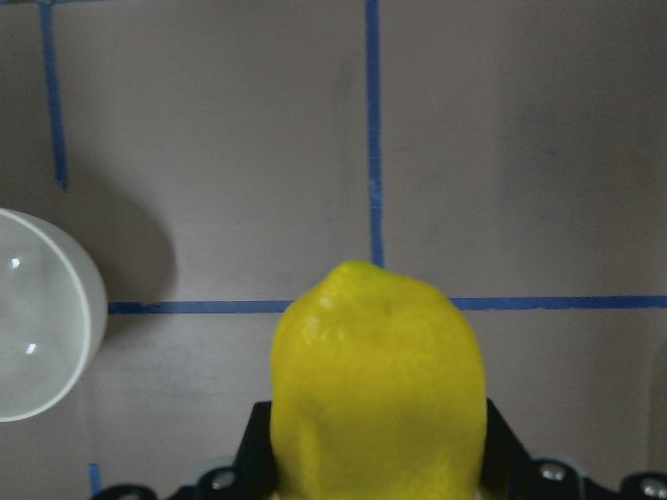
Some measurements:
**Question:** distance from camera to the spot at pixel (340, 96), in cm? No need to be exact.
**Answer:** The camera is 36cm from the spot at pixel (340, 96).

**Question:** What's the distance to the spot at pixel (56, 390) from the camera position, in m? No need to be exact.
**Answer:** The spot at pixel (56, 390) sits about 0.34m away.

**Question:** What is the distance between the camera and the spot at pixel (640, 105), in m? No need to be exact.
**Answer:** Its depth is about 0.35m.

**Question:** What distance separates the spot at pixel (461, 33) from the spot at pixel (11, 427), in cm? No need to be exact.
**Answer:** 48cm or so.

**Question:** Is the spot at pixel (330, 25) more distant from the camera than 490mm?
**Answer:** no

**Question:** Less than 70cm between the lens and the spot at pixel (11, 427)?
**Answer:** yes

